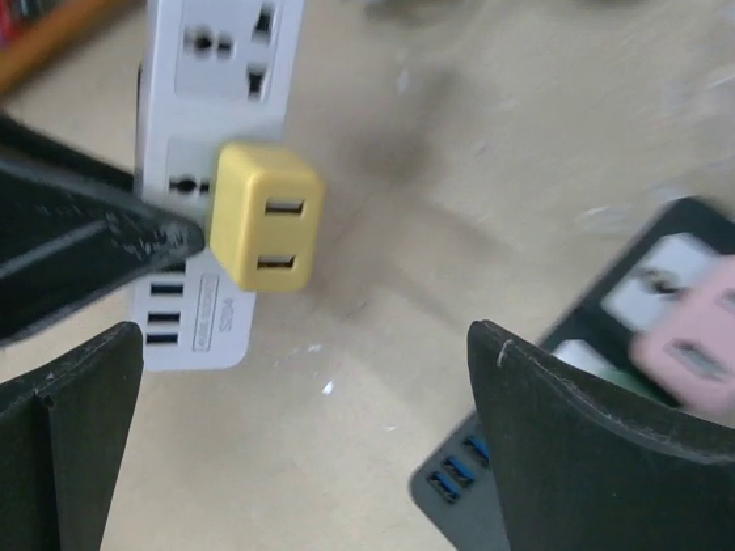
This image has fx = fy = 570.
Operator: distance from camera to the point at (167,156)? No need to be exact.
Robot: 0.19 metres
Operator: How far does the point at (595,275) sit from the point at (712,245)? No need to be exact.
Robot: 0.05 metres
Operator: Of the two, the point at (595,275) and the point at (712,245), which is closest to the camera?
Robot: the point at (712,245)
Operator: What's the camera depth reading for the point at (241,200)? No need to be exact.
Robot: 0.17 metres
Operator: quick q: the point at (650,500) under 0.04 metres from the cam? (yes/no)
Robot: no
Operator: How far off is the point at (430,374) from whoever took this picture? No need to be exact.
Robot: 0.27 metres
Operator: Under 0.1 metres from the camera, the point at (207,352)? (yes/no)
Robot: no
